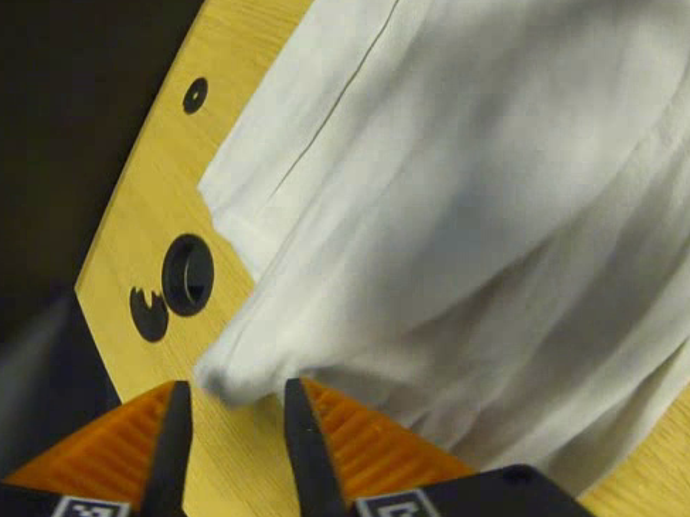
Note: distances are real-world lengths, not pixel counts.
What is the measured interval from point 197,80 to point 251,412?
0.238 meters

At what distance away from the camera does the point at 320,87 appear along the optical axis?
20.2 cm

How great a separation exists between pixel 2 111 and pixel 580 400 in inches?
12.57

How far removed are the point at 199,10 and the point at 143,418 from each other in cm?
30.1

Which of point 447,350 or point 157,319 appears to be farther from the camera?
point 157,319

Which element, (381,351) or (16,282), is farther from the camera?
(16,282)

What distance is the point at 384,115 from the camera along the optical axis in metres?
0.177

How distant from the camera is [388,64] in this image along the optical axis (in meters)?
0.180

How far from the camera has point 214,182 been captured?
245 mm

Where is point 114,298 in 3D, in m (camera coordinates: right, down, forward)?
(-0.176, 0.041, 0.319)

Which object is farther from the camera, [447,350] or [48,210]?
[48,210]

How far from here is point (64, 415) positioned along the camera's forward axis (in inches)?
14.65

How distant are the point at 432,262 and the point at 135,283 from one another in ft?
0.770

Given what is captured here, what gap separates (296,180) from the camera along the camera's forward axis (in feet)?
0.686

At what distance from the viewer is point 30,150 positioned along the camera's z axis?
9.03 inches

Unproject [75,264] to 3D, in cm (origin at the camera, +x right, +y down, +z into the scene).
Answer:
(-23.1, 1.3, 34.5)

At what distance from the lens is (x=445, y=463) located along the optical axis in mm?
101
